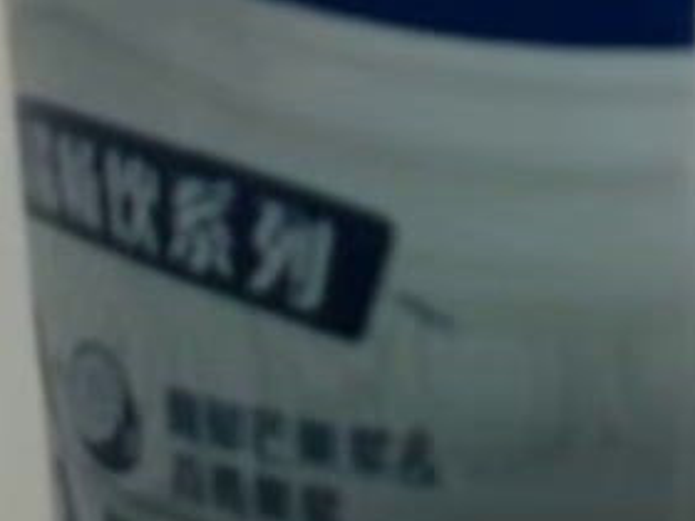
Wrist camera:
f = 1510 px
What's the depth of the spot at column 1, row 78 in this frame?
Its depth is about 33.0 centimeters.
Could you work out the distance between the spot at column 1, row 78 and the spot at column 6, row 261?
About 4.0 centimeters.
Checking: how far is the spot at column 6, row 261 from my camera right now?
The depth is 32.4 centimeters.
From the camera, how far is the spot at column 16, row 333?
32.2 centimeters from the camera.
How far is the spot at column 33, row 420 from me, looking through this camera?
31.9 centimeters, roughly.
